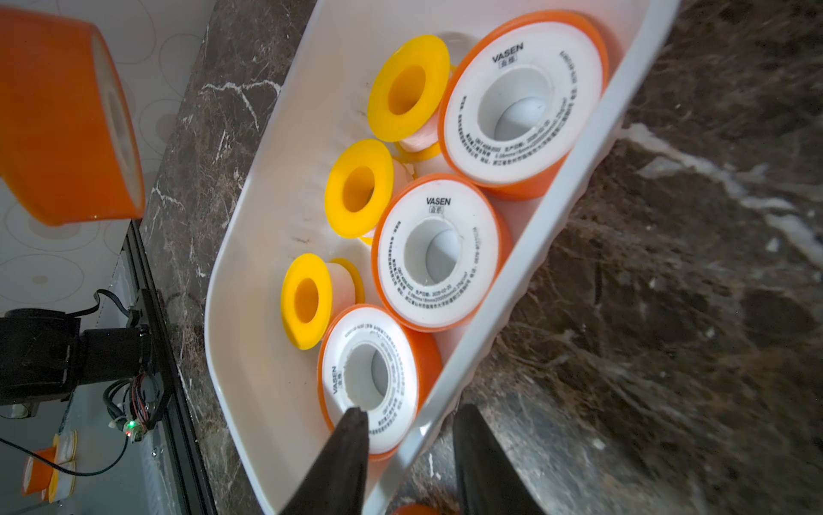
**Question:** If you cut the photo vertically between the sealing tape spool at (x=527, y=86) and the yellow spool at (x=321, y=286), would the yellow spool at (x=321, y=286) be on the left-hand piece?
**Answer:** Yes.

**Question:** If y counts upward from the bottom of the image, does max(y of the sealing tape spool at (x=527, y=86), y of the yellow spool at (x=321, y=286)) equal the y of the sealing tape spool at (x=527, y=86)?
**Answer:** Yes.

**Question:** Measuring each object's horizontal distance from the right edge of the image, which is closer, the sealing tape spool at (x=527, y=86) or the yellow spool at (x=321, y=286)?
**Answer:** The sealing tape spool.

